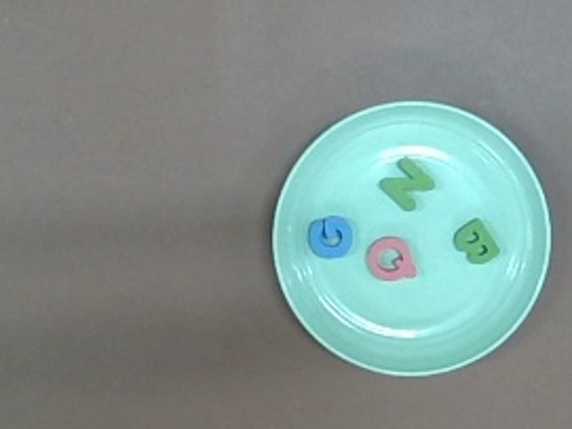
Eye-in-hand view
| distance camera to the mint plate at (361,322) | 603 millimeters. |
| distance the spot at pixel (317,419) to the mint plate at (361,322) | 87 millimeters. |
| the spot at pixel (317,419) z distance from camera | 626 millimeters. |
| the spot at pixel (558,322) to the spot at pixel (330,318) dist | 171 millimeters. |
